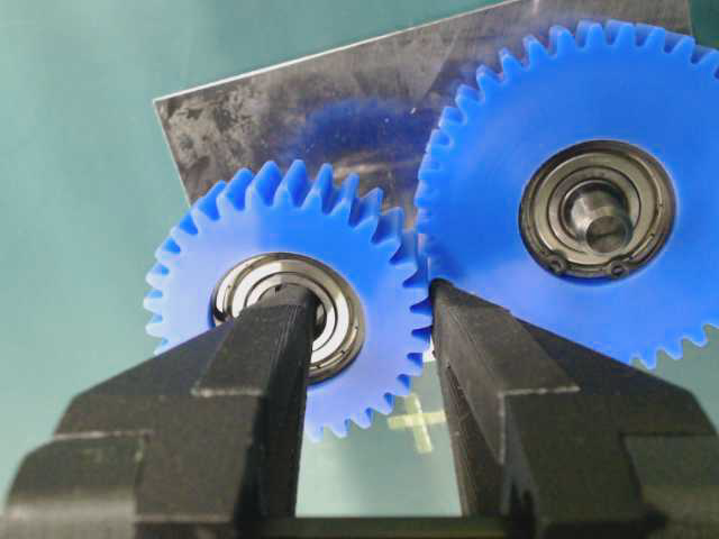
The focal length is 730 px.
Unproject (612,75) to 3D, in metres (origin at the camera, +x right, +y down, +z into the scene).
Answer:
(0.055, -0.043, 0.155)

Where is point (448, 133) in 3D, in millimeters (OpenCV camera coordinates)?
(21, -33, 163)

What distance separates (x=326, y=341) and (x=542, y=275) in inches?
2.12

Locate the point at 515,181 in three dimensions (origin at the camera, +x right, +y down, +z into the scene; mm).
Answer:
(36, -22, 166)

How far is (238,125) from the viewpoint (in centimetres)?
21.0

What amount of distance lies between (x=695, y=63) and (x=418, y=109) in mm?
73

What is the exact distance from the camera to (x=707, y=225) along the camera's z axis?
0.164 metres

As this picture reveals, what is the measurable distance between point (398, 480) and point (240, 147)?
0.140 meters

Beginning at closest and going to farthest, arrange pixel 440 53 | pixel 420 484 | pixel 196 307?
pixel 196 307 < pixel 440 53 < pixel 420 484

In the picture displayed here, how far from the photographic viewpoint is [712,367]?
24.2 cm

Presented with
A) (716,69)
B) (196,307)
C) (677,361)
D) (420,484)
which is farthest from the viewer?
(420,484)

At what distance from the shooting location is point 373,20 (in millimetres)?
216

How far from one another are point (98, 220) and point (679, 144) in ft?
0.608

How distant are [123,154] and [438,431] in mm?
147

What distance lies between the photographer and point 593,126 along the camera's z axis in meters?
0.159

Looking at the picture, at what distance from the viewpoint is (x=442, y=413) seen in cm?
26.3

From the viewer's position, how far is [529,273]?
0.570 feet

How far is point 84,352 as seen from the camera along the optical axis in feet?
0.898

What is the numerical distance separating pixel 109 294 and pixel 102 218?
29 mm

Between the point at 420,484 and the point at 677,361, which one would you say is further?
the point at 420,484

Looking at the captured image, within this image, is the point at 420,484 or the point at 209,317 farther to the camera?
the point at 420,484

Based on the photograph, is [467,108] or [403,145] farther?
[403,145]

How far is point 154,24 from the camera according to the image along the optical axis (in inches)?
8.87
